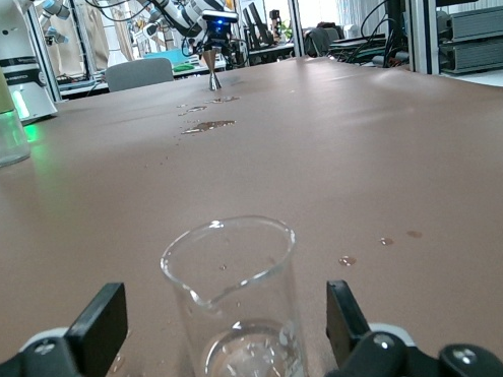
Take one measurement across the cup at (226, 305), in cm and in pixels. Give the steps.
Physical size ≈ 6.0 cm
Opposite edges: (180, 310), (294, 300)
Apparent size = √((294 - 180)² + (310 - 300)²) = 114 px
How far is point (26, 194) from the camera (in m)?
0.464
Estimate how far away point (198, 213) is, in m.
0.328
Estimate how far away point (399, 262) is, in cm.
21.6
